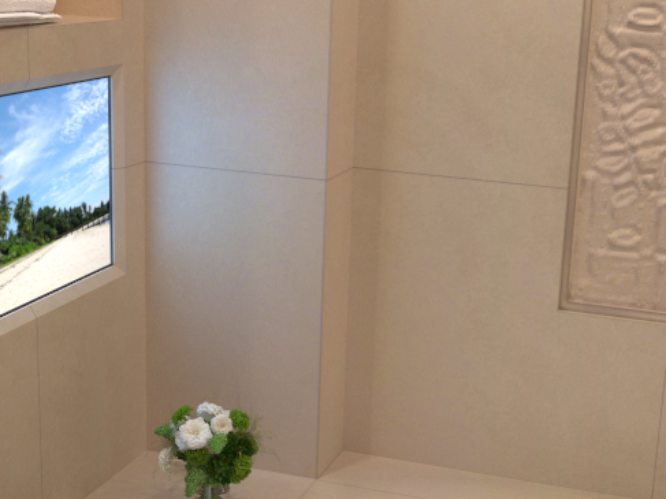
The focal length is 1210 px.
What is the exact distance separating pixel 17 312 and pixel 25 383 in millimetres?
123

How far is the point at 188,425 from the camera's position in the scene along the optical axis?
212cm

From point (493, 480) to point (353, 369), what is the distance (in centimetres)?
36

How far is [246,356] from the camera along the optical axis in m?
2.38

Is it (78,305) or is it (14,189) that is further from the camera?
(78,305)

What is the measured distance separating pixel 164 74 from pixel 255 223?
327 mm

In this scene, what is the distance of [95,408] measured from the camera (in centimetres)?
229

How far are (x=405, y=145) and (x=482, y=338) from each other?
407mm

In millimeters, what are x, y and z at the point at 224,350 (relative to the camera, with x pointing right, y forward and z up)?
(-212, 2398, -199)

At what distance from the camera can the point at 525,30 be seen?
2.21 metres

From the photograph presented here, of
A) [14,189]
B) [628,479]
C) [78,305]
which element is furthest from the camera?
[628,479]

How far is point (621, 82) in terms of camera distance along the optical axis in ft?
7.21

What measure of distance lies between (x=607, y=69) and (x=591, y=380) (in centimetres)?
60

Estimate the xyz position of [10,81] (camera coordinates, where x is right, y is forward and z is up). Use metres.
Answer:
(-0.50, 1.92, 0.26)

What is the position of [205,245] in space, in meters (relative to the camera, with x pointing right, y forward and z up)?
(-0.24, 2.36, 0.01)

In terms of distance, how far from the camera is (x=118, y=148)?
7.47 feet

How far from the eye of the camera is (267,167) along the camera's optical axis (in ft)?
7.48

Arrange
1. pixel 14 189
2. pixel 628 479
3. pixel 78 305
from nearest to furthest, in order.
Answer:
pixel 14 189, pixel 78 305, pixel 628 479

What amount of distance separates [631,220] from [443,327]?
0.42m

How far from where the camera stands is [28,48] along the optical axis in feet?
6.41

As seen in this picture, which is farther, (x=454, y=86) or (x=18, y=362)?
(x=454, y=86)

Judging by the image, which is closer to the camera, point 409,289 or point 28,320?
point 28,320

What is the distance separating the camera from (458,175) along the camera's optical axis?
2.31m
